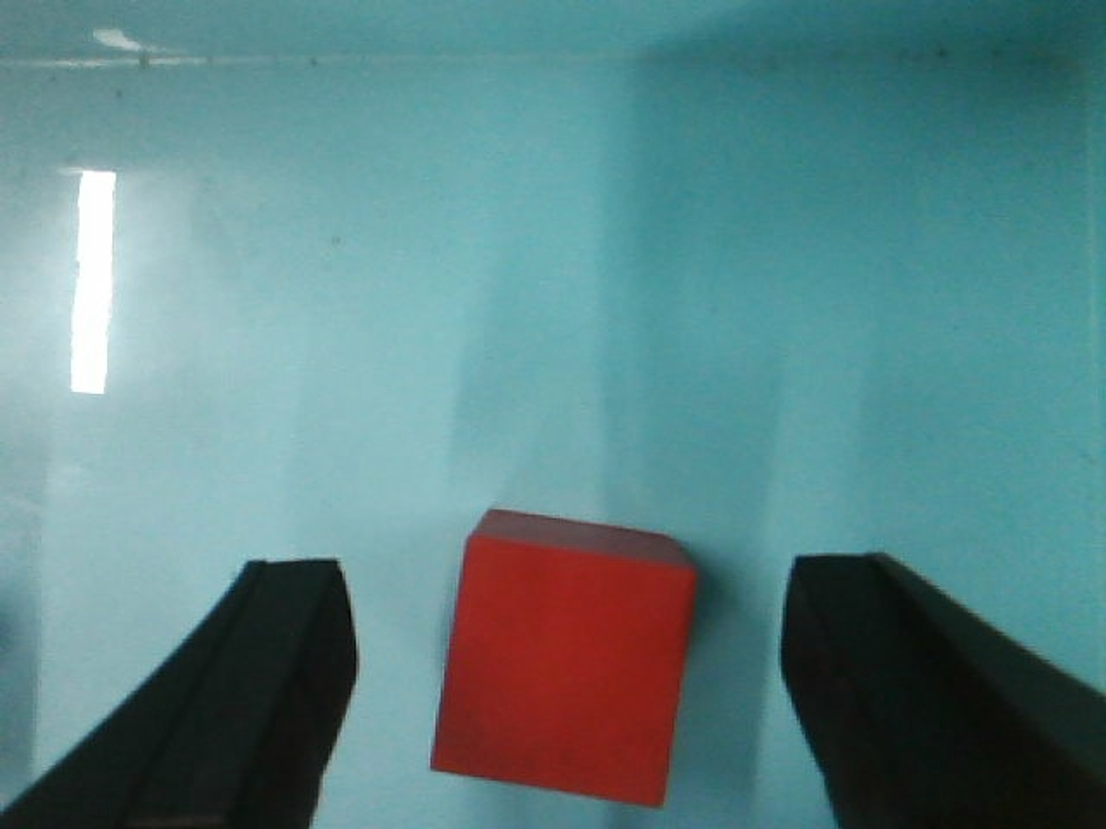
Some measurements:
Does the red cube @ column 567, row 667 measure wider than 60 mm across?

no

